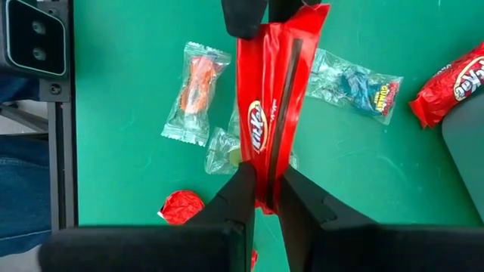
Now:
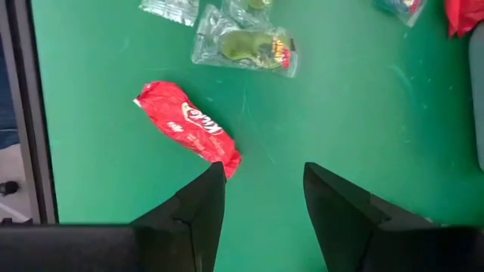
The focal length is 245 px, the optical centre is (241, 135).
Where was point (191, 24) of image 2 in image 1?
[204, 145]
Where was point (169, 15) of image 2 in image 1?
[185, 139]
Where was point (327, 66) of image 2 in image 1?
[323, 163]
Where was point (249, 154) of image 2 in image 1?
[264, 249]
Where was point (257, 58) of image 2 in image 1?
hidden
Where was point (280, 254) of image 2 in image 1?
out of view
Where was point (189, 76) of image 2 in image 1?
[203, 184]
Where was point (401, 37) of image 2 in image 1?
[382, 133]
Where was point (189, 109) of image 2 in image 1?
hidden
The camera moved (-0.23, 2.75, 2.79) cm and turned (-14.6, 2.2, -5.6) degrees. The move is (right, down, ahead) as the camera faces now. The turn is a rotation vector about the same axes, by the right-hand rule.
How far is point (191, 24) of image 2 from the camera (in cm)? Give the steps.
In image 1: (204, 145)
Lens distortion: small
With the camera's turn undone = (204, 145) rotated by (14.6, -2.2, 5.6) degrees = (196, 77)
Shift in y = 77 - 24 = 53 px
Pixels from centre = 77 - 135 = -58 px
Depth = (focal length × move down - pixels from centre × move ahead) / shift = (245 × 2.75 - (-58) × 2.79) / 53 = (673.75 - (-161.82)) / 53 = 835.57 / 53 = 15.8 cm
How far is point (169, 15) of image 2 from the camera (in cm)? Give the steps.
In image 1: (185, 139)
Lens distortion: small
With the camera's turn undone = (185, 139) rotated by (14.6, -2.2, 5.6) degrees = (176, 69)
Shift in y = 69 - 15 = 54 px
Pixels from centre = 69 - 135 = -66 px
Depth = (focal length × move down - pixels from centre × move ahead) / shift = (245 × 2.75 - (-66) × 2.79) / 54 = (673.75 - (-184.14)) / 54 = 857.89 / 54 = 15.9 cm
